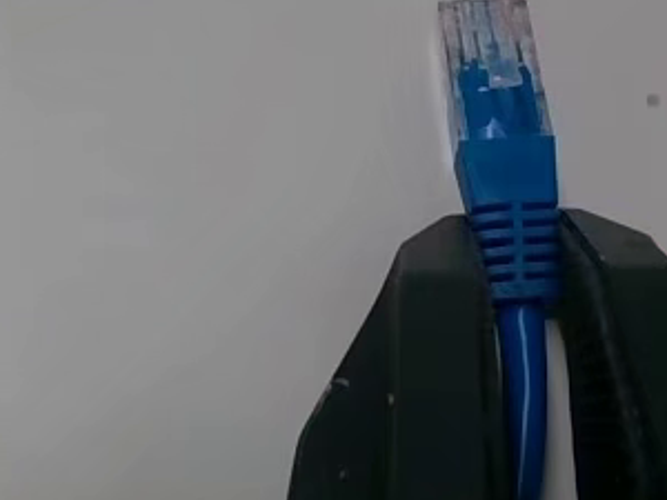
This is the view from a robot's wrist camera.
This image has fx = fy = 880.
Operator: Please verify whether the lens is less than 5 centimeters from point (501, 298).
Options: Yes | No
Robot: No
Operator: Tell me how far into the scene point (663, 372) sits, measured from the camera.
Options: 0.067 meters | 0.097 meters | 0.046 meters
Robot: 0.067 meters
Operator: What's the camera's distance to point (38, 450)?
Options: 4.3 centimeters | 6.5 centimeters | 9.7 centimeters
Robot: 9.7 centimeters
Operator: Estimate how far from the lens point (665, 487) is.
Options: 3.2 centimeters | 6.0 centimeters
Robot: 6.0 centimeters
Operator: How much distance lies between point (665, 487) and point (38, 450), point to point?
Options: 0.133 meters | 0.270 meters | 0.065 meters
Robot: 0.065 meters
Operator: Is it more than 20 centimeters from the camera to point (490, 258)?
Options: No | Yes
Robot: No
